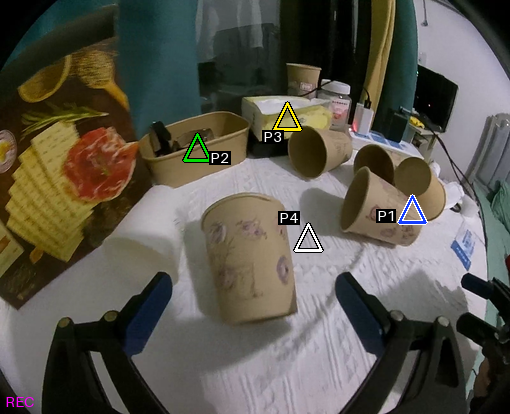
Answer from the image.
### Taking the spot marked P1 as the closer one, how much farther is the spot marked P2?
8cm farther.

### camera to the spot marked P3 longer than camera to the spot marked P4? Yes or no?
Yes

